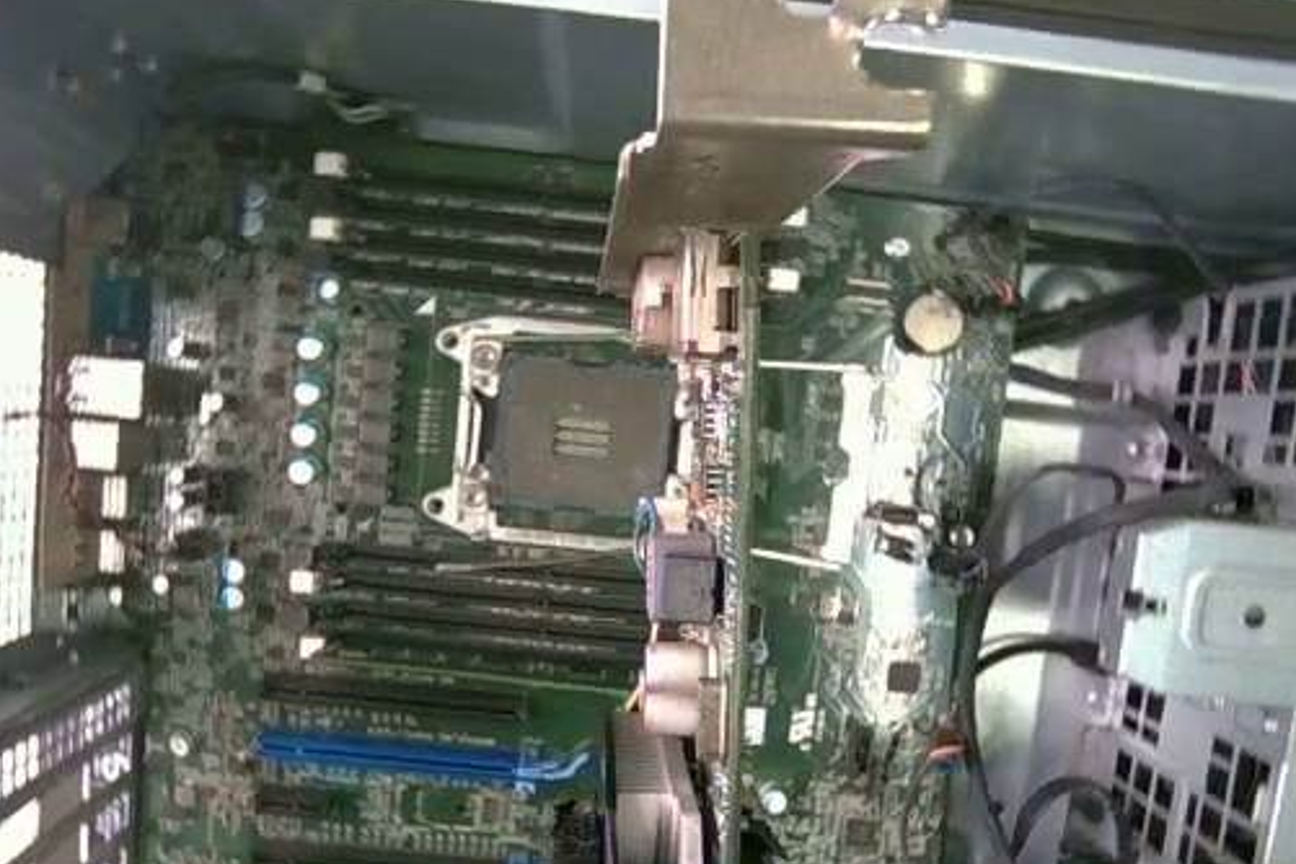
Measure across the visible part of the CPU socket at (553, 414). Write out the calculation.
Actual size ~ 7.5 cm
Edge pixels: (541, 544), (563, 322)
Apparent size = sqrt((563 - 541)**2 + (544 - 322)**2) = 223 px
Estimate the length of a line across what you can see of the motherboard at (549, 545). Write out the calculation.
Actual size ~ 29.1 cm
Edge pixels: (126, 569), (976, 522)
Apparent size = sqrt((976 - 126)**2 + (569 - 522)**2) = 851 px
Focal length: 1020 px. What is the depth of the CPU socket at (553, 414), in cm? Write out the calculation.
Depth = focal length * actual size / apparent size = 1020 * 7.5 / 223 = 34.3 cm
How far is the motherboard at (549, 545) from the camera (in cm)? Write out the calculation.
Depth = focal length * actual size / apparent size = 1020 * 29.1 / 851 = 34.9 cm
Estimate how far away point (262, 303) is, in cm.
33.8
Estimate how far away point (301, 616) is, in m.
0.35
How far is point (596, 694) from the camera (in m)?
0.35
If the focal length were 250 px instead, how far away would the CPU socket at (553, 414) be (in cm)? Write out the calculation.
Depth = focal length * actual size / apparent size = 250 * 7.5 / 223 = 8.4 cm
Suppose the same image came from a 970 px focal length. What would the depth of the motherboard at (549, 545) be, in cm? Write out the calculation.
Depth = focal length * actual size / apparent size = 970 * 29.1 / 851 = 33.2 cm
